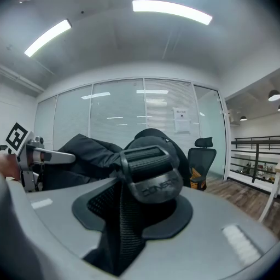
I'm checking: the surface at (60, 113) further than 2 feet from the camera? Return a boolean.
true
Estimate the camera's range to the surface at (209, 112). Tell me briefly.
From where the picture was taken, the surface at (209, 112) is about 5.1 feet away.
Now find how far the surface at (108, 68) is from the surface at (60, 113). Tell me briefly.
Taking depth into account, the surface at (60, 113) and the surface at (108, 68) are 5.0 feet apart.
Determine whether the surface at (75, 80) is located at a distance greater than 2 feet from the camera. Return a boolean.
true
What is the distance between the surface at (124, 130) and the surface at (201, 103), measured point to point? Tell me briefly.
The distance separating the surface at (124, 130) and the surface at (201, 103) is roughly 5.8 feet.
